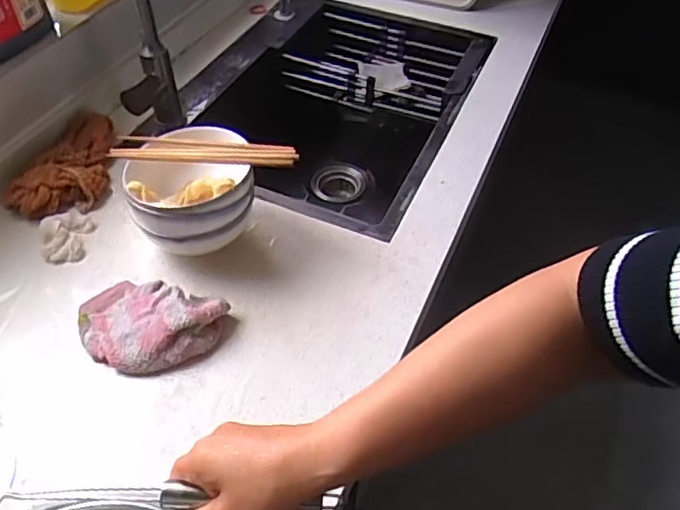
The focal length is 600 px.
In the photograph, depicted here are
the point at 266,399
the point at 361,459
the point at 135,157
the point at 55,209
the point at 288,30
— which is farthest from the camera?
the point at 288,30

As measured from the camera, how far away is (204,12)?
1.11 m

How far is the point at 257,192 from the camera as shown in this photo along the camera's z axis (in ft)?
2.78

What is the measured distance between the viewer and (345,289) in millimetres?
738

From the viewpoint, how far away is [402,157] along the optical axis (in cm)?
132.7

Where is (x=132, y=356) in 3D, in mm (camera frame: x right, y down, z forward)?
(-223, 109, 642)

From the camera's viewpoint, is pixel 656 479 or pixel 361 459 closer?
pixel 361 459

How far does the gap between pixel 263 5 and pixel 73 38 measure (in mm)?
471

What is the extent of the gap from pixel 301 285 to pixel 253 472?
38.9cm

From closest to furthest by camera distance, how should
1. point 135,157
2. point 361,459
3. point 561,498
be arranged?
point 361,459 < point 135,157 < point 561,498

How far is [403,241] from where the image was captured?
794 millimetres

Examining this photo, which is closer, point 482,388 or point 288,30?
point 482,388

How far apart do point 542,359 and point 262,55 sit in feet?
2.96

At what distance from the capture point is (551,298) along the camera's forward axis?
379 millimetres

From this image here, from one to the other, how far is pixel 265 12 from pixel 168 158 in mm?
631

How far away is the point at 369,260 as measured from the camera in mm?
775

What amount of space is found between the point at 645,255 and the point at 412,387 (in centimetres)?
16.1

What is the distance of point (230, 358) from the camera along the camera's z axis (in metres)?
0.67

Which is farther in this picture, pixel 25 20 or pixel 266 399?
pixel 25 20

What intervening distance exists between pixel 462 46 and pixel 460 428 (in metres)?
0.99

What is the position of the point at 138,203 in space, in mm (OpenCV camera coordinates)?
(-226, -57, 669)

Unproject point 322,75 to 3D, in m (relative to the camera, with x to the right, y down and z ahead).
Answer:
(-0.036, -0.361, 1.195)

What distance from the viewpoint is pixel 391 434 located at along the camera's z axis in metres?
0.37
